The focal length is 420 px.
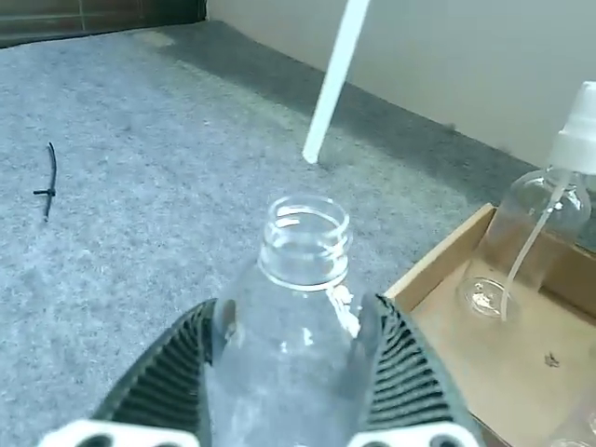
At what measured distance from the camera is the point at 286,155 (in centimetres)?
39.5

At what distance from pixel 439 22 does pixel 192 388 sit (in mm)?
457

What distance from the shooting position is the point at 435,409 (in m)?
0.08

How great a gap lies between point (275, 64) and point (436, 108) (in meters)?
0.23

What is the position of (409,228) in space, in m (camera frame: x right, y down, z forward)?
(0.079, 0.004, 0.329)

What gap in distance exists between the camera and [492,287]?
0.26m

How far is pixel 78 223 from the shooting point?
296 mm

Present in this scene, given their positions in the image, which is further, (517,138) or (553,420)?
(517,138)

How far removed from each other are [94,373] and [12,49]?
503 mm

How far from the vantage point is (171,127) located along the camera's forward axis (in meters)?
0.41

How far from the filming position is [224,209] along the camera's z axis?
1.064 feet

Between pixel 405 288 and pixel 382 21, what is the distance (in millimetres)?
372

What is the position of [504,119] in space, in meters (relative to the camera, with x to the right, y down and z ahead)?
(0.201, -0.107, 0.433)

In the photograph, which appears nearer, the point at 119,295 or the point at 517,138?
the point at 119,295

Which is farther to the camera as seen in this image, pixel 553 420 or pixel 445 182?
pixel 445 182

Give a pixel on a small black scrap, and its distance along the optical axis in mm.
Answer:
[52, 192], 317 mm

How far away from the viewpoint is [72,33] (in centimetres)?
57.8

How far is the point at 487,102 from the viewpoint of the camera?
0.44 m

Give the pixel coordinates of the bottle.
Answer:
[303, 280]
